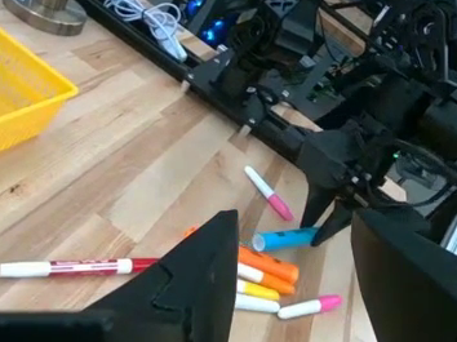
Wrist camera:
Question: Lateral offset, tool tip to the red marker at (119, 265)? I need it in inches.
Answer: 4.7 left

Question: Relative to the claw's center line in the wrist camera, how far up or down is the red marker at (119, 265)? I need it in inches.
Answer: 5.2 down

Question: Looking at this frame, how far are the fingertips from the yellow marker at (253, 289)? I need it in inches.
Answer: 11.4

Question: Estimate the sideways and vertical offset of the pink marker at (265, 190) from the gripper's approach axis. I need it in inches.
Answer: 0.2 left, 6.3 down

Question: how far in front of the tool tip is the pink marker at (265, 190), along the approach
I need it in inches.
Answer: 14.8

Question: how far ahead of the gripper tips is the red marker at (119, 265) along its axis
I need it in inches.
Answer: 7.0

